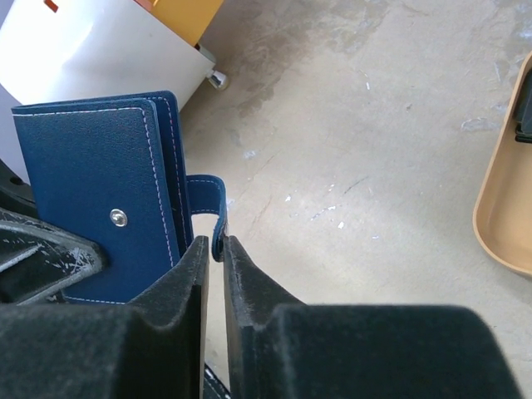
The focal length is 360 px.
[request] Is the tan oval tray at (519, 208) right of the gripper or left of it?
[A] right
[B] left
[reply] [A]
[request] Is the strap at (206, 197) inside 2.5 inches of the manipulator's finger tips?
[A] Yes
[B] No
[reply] [A]
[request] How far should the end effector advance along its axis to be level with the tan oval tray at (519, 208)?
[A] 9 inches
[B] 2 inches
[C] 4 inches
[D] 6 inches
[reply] [C]
